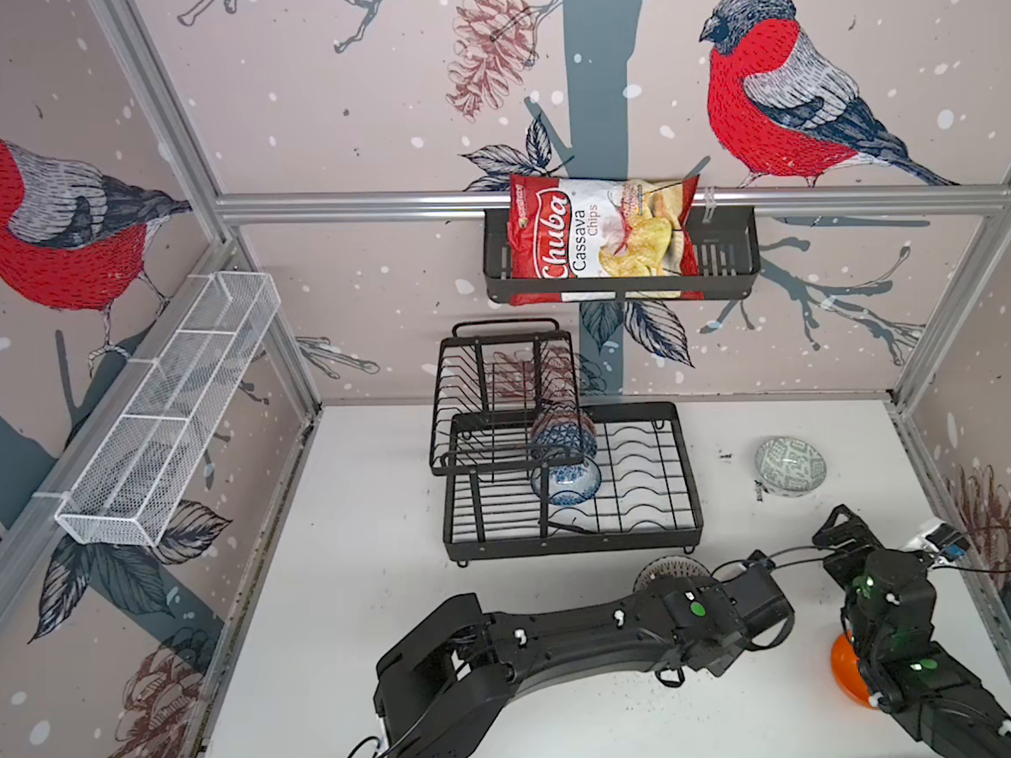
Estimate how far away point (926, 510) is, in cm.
107.9
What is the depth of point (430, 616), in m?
0.505
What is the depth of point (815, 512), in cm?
107.3
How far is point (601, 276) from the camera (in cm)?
91.1
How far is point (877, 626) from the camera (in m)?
0.655
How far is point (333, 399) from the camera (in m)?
1.277
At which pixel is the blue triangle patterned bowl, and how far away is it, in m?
(563, 433), 1.125 m
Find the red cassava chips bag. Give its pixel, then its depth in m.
(570, 239), 0.913 m
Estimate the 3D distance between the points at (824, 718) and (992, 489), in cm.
48.9
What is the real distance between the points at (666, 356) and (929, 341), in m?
0.489
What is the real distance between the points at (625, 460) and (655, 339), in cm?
25.9
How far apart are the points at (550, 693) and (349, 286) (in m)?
0.763
